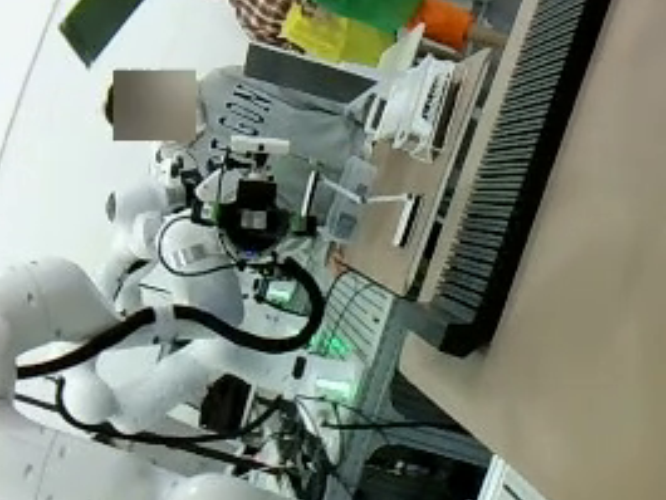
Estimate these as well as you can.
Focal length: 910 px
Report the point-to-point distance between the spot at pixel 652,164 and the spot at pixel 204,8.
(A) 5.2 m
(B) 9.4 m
(A) 5.2 m

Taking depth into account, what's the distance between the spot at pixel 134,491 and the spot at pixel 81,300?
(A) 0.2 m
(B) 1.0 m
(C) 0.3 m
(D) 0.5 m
(C) 0.3 m

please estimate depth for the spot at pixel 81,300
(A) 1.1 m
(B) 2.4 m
(A) 1.1 m

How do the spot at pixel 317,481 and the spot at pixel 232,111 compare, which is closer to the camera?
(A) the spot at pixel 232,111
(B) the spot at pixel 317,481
(B) the spot at pixel 317,481

